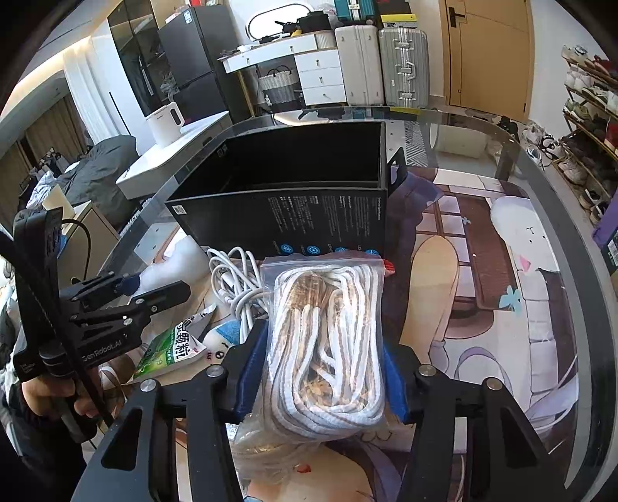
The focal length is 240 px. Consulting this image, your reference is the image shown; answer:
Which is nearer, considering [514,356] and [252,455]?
[252,455]

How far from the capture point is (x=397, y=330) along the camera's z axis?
14.9 centimetres

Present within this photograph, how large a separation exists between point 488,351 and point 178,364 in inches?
7.91

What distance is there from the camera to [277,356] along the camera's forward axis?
0.314ft

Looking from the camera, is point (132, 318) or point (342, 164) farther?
point (342, 164)

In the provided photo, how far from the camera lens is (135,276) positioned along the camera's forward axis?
169 mm

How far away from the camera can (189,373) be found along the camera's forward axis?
0.417 feet

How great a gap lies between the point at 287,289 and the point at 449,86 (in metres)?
2.442

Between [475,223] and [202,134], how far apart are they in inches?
47.75

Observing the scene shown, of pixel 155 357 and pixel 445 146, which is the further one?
pixel 445 146

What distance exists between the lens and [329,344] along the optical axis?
10.2 cm

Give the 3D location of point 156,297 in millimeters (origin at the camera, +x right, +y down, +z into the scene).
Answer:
(-130, 24, 154)

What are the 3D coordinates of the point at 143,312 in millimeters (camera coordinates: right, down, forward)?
(-130, 33, 136)

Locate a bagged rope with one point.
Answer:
[328, 340]

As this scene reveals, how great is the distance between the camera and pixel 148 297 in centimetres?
14.9

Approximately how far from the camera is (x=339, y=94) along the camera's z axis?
149.9cm

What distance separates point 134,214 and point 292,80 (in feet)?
5.371

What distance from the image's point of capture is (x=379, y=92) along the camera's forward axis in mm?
1395
